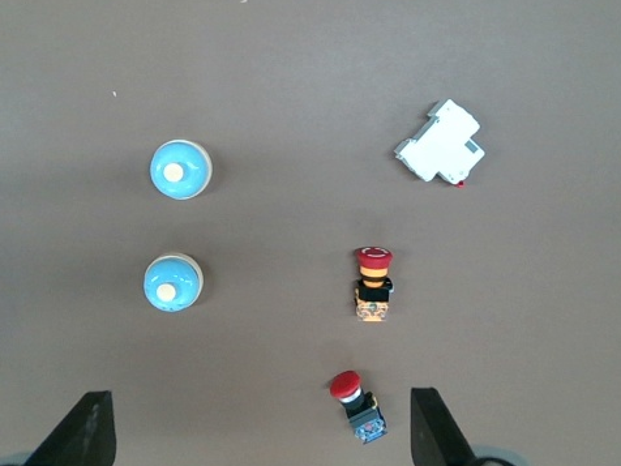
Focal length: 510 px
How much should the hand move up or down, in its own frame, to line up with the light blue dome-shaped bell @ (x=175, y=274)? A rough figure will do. down: 2in
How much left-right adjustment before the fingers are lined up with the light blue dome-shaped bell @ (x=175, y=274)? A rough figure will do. left: 4in
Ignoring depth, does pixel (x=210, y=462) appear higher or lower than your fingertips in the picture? lower
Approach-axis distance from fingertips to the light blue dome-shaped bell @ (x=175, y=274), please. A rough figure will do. 15in
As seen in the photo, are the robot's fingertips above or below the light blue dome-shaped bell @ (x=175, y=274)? below
